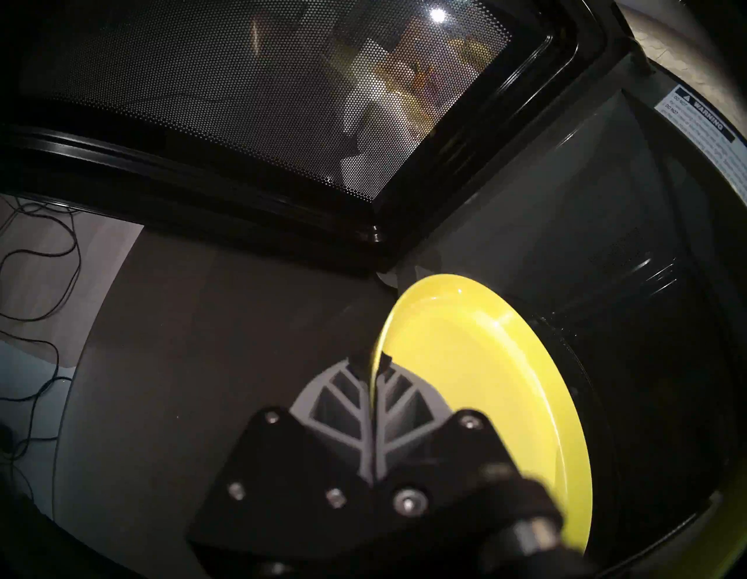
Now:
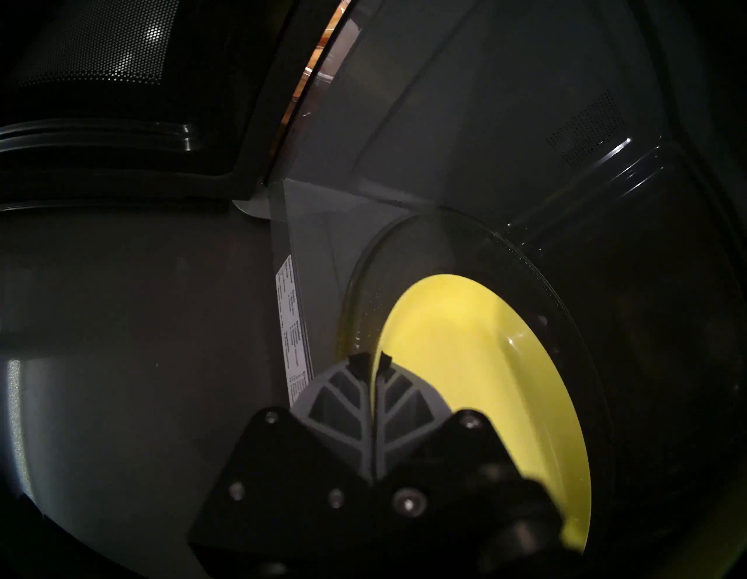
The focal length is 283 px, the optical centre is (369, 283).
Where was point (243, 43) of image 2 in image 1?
[429, 193]
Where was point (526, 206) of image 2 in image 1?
[568, 300]
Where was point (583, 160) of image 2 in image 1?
[615, 271]
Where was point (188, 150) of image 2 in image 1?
[369, 240]
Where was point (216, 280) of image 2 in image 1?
[364, 323]
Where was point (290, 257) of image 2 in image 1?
hidden
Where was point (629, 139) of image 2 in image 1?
[651, 258]
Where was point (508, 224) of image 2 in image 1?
[553, 312]
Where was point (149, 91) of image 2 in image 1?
[362, 202]
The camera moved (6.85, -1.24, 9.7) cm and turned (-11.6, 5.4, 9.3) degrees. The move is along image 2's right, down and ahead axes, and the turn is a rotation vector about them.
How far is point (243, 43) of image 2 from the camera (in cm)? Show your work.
Match in image 1: (429, 193)
Lens distortion: too large to triangulate
Estimated depth ≈ 10.9 cm
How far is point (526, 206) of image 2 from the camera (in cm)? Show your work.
Match in image 1: (568, 300)
Lens distortion: too large to triangulate
Estimated depth ≈ 30.6 cm
